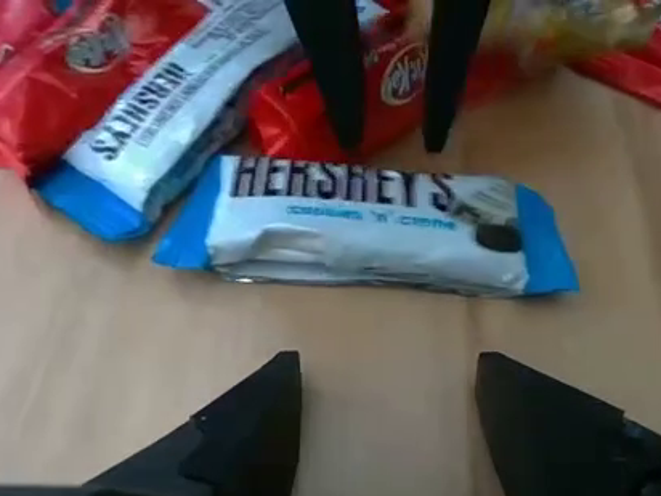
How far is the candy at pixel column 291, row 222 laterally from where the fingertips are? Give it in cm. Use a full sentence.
The sideways correction needed to align the end effector with the candy at pixel column 291, row 222 is 2.1 centimeters to the left.

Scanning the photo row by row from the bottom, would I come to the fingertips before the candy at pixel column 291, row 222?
Yes.

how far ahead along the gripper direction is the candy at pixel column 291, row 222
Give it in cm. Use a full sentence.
The candy at pixel column 291, row 222 lies ahead of the gripper tips, along the gripper axis, by 1.3 centimeters.

